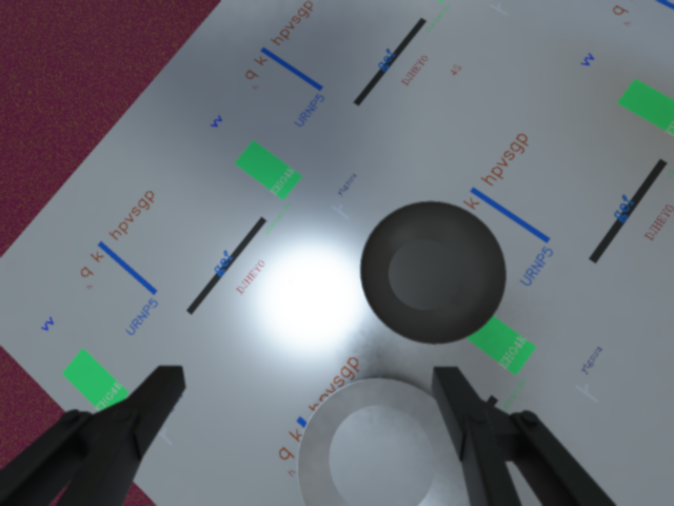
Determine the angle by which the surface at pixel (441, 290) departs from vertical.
approx. 90 deg
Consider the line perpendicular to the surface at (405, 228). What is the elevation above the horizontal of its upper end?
approx. 48 deg
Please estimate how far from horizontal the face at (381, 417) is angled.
approx. 0 deg
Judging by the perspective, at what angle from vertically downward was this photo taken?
approx. 10 deg
